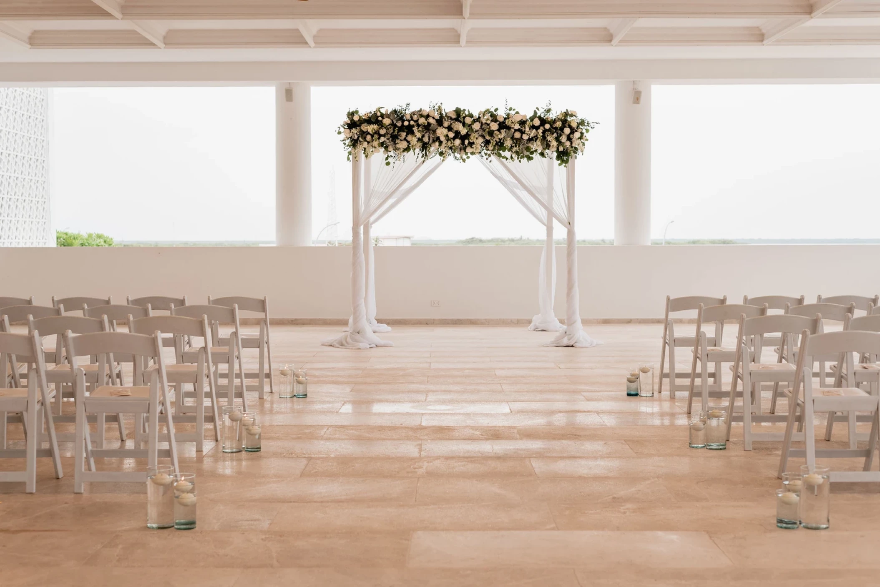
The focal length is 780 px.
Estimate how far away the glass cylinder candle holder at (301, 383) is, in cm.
584.0
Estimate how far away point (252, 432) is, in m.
4.297
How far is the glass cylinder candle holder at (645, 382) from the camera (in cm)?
591.4
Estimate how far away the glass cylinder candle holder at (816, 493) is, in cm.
306.4
